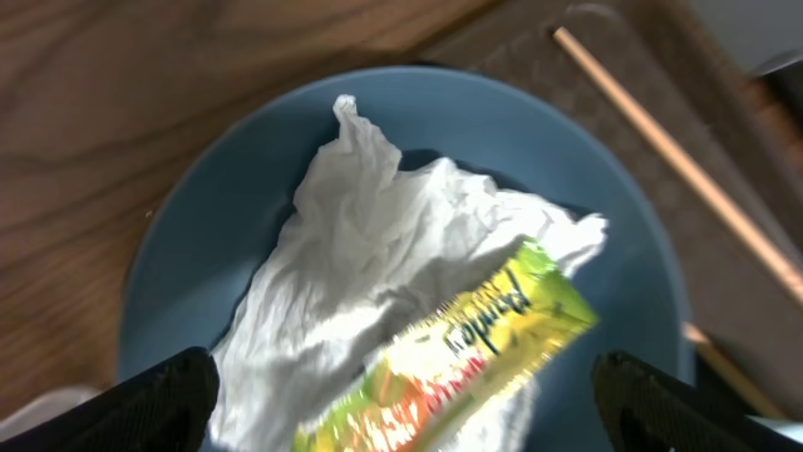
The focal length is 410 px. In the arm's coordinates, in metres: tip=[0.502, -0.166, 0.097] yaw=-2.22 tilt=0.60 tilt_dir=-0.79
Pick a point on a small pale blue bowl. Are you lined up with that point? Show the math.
Small pale blue bowl: pixel (449, 113)
Where the gripper would land if lowered vertically: (385, 333)
Gap right in the picture ≈ 0.024 m
Gap up in the picture ≈ 0.089 m
Picture right, in the arm's axes = (cos(yaw), sin(yaw)) = (cos(-2.22), sin(-2.22)) = (-0.605, -0.797)
Picture up, in the arm's axes = (-sin(yaw), cos(yaw)) = (0.797, -0.605)
Move = gap right × picture right + gap up × picture up = 0.024 × (-0.605, -0.797) + 0.089 × (0.797, -0.605) = (0.056, -0.073) m
Target = tip + move = (0.502, -0.166) + (0.056, -0.073) = (0.558, -0.239) m
Length of the move = √(0.056² + (-0.073)²) = 0.092 m
Lined up (within 0.02 m)? 0.092 ≥ 0.02, so no
